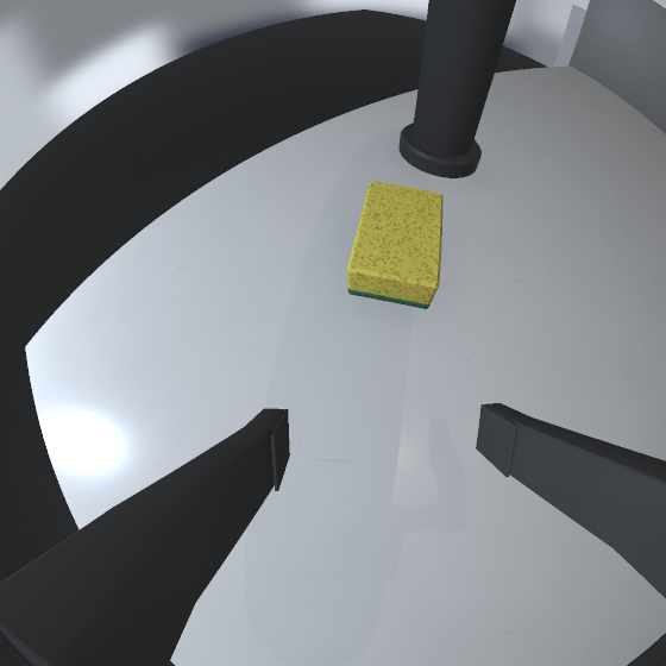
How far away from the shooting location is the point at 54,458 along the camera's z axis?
177mm

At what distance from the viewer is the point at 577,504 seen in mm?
61

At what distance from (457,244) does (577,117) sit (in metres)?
0.53

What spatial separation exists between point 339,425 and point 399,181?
22.6 centimetres

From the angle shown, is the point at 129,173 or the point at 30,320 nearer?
the point at 30,320

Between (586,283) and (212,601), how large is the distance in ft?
1.31

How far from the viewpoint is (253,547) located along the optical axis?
156 millimetres

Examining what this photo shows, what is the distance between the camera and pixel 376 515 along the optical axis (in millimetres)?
162

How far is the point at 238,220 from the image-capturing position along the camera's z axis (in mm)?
255

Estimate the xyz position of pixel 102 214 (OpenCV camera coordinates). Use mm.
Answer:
(-1218, -626, 1213)

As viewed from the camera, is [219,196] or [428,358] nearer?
[428,358]

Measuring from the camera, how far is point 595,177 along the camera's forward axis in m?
0.28

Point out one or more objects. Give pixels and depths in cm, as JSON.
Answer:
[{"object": "sponge", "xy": [397, 245], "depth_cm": 19.5}]

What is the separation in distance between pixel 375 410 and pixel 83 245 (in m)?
1.67

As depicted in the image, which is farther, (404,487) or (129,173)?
(129,173)

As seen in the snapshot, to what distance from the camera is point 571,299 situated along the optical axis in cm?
20.9

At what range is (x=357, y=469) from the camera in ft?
0.57

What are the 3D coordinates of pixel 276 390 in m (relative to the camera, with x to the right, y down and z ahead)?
(-0.037, 0.038, 0.195)
